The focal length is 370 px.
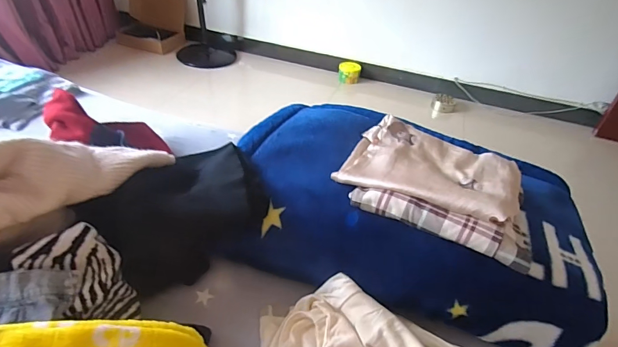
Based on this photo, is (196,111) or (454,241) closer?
(454,241)

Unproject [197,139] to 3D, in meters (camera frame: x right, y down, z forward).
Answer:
(-0.293, -0.089, 1.001)

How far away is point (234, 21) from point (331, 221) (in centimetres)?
249.5

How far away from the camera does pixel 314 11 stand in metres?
2.556

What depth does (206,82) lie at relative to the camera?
2.663 metres

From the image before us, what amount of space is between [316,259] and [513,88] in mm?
2398

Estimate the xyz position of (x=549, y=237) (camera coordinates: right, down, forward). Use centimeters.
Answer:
(40.2, 10.7, 59.8)

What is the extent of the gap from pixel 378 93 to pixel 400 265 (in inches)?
84.52

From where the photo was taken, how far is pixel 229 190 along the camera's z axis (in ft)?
2.036

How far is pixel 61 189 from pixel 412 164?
555 millimetres

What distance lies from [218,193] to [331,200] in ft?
0.621

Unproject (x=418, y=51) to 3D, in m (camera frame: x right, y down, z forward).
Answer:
(0.755, -0.833, 2.578)

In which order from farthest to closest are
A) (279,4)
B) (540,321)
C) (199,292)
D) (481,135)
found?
(279,4)
(481,135)
(199,292)
(540,321)

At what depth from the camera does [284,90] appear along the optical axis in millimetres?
2741

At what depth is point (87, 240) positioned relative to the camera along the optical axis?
53.7 cm

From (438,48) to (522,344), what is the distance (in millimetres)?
2359

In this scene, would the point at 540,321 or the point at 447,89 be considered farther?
the point at 447,89

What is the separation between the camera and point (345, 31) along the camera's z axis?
8.452 ft

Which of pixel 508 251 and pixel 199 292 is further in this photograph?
pixel 199 292

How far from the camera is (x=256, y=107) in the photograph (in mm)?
2600

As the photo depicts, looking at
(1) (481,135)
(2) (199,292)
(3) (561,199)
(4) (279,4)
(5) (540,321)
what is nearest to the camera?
(5) (540,321)

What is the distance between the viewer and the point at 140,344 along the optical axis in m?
0.370

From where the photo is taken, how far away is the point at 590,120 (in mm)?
2207
